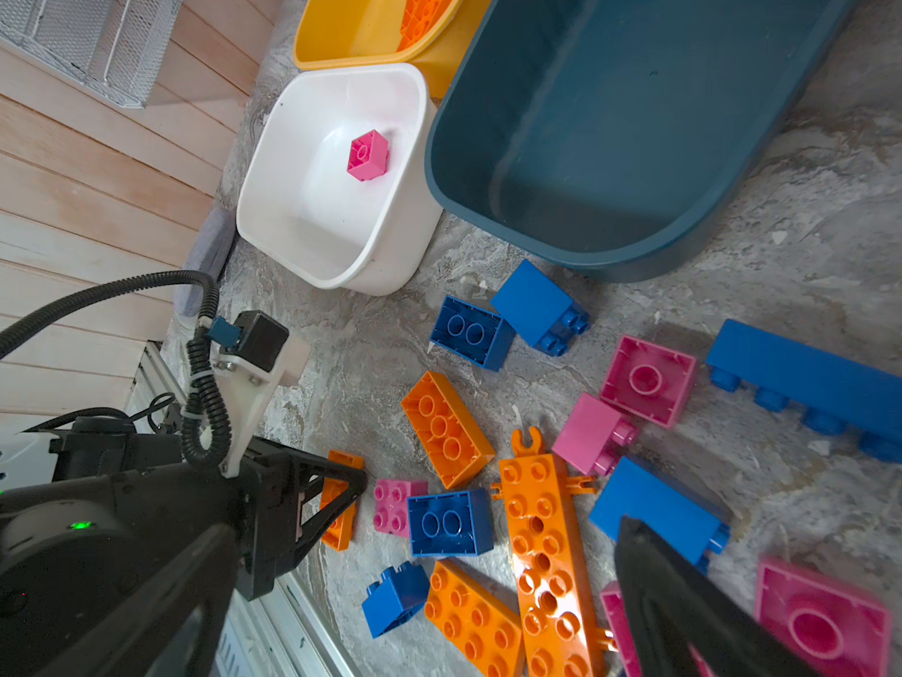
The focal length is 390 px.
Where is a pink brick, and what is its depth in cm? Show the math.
Position in the image: (648, 384)
Opposite edges: (635, 415), (663, 347)
Size in pixels = sqrt((663 - 635)^2 + (415 - 347)^2) = 74 px
True size ≈ 3.3 cm
Distance from the camera = focal length * true size / size in pixels = 390 * 3.3 / 74 = 17.4 cm
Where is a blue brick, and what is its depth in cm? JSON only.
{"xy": [836, 387], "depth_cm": 13.4}
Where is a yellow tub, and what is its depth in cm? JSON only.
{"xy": [348, 34], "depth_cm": 43.9}
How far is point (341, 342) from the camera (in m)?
0.36
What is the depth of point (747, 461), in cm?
16.7
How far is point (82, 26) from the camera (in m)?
0.51
